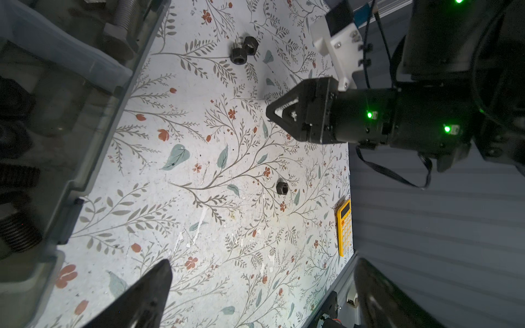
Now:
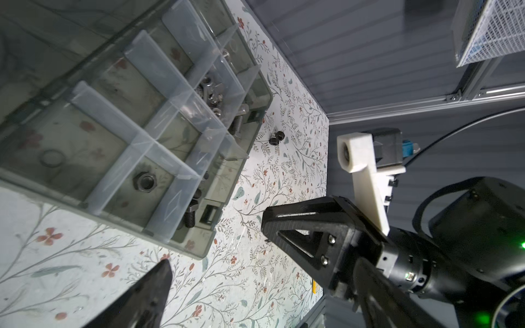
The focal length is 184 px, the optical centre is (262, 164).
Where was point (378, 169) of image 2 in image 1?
moved
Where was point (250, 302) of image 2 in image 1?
[241, 305]
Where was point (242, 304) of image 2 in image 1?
[224, 314]
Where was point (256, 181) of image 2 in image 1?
[214, 130]
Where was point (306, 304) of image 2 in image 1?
[332, 271]
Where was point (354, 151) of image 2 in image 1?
moved
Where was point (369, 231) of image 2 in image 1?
moved
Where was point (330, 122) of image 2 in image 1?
hidden
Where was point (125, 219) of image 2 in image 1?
out of view
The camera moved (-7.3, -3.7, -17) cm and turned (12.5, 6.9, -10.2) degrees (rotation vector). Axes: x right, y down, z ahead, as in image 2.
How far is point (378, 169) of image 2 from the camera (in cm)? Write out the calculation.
Match in image 1: it moved, so can't triangulate
Estimated depth ≈ 16.2 cm
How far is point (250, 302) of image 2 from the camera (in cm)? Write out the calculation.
Match in image 1: (241, 305)
Lens distortion: small, but non-square pixels can throw off triangulation
Estimated depth ≈ 38.2 cm
